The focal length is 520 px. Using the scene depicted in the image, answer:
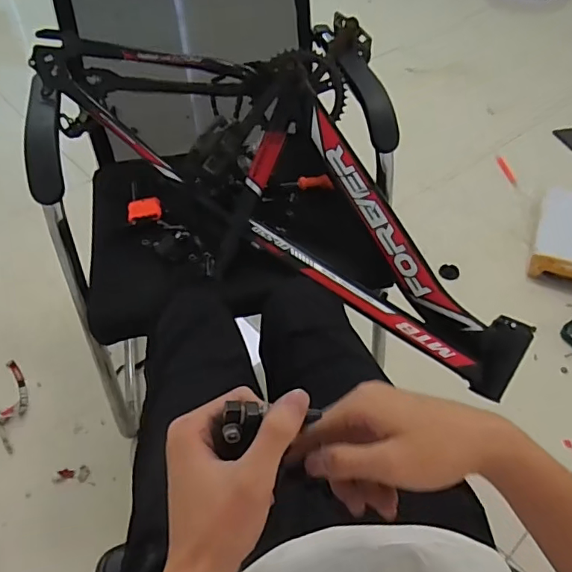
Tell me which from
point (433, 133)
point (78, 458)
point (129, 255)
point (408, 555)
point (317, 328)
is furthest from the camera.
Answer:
point (433, 133)

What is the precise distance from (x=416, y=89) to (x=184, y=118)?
109.0 centimetres

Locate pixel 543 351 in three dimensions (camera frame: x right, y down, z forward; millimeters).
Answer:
(619, 157, 1248)

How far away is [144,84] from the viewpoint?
0.935 meters

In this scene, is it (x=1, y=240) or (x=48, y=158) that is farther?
(x=1, y=240)

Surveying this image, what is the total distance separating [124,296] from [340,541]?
50.5 cm

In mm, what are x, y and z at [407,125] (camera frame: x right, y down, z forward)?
(446, -592, 1914)

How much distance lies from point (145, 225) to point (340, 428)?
24.46 inches

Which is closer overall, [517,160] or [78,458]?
[78,458]

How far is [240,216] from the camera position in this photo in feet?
2.620

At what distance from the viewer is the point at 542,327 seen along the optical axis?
128.8 cm

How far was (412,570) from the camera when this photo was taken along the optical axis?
0.393 meters

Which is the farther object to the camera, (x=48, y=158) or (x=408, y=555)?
(x=48, y=158)

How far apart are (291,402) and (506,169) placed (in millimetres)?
1612

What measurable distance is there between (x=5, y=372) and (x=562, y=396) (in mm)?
1283

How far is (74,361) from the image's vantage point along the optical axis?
1235 mm

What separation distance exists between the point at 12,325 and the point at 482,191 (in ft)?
4.725

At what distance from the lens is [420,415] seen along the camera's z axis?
330 millimetres

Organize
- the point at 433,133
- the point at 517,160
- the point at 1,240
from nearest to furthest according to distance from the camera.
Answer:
the point at 1,240 < the point at 517,160 < the point at 433,133

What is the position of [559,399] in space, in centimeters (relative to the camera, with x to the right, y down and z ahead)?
(61.2, 25.5, 116.4)

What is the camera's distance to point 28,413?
1165 mm

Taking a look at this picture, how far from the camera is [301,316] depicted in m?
0.618

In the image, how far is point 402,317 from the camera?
77.1 cm
